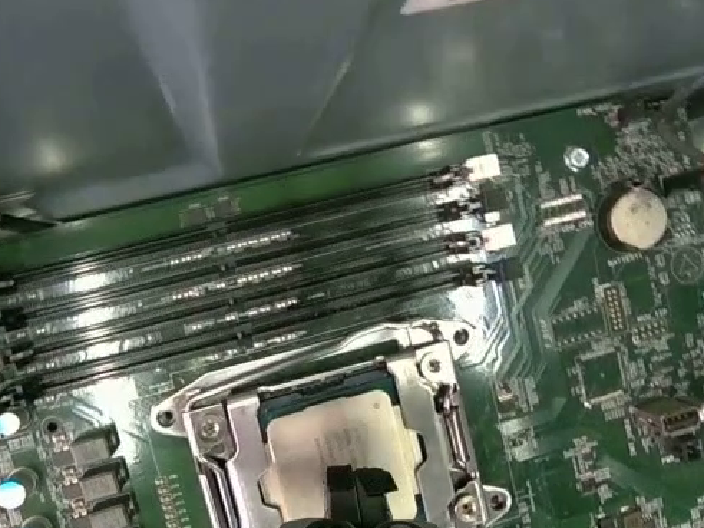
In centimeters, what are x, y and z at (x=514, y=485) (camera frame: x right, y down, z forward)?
(5.3, 7.3, 18.7)

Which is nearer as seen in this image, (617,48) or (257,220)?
(617,48)

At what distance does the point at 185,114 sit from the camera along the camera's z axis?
0.10m

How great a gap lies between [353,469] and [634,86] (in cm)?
14.6

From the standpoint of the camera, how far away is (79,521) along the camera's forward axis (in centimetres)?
16.0

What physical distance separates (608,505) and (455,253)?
0.336ft

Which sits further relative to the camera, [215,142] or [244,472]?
[244,472]

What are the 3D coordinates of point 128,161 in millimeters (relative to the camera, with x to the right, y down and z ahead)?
(-51, -24, 128)

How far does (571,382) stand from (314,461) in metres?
0.09

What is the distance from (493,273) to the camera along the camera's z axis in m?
0.17

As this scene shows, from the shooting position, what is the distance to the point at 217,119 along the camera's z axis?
0.344ft

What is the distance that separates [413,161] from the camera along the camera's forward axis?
0.585ft

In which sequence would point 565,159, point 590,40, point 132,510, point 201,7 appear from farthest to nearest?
point 565,159
point 132,510
point 590,40
point 201,7

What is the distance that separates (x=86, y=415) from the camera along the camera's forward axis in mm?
161

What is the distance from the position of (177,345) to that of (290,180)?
59 mm

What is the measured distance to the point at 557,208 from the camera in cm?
18.9

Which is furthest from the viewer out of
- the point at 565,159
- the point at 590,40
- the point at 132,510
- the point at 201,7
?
the point at 565,159

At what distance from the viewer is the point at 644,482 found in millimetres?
197

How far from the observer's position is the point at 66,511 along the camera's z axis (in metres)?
0.16

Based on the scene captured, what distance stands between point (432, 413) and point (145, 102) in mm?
126

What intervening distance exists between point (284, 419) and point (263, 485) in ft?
0.07

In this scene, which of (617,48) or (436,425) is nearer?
(617,48)

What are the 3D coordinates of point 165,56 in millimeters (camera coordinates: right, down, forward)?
(-24, -26, 71)
